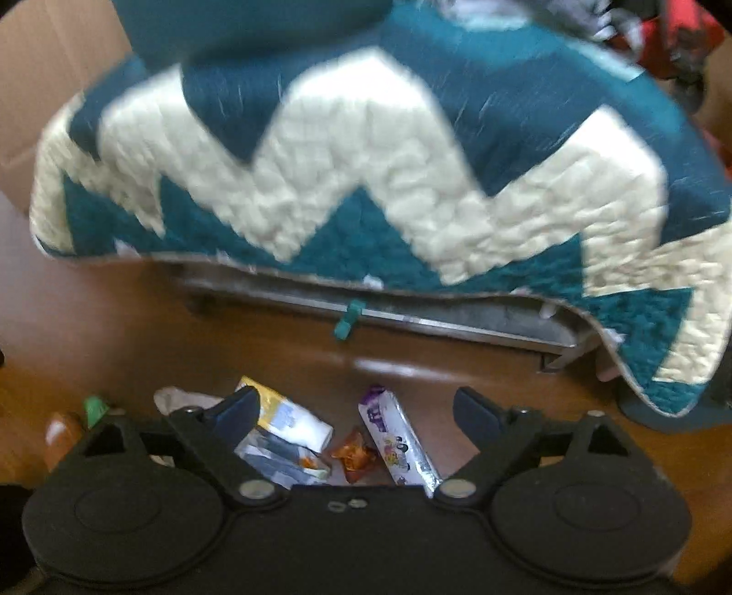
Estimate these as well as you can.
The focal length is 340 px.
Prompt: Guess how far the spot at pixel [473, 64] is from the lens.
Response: 157 mm

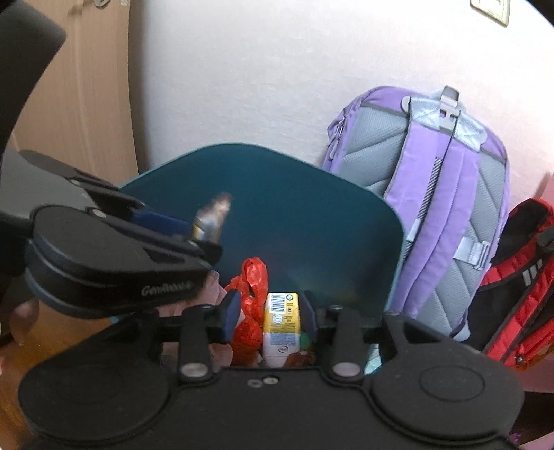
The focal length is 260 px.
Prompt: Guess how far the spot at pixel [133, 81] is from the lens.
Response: 545 mm

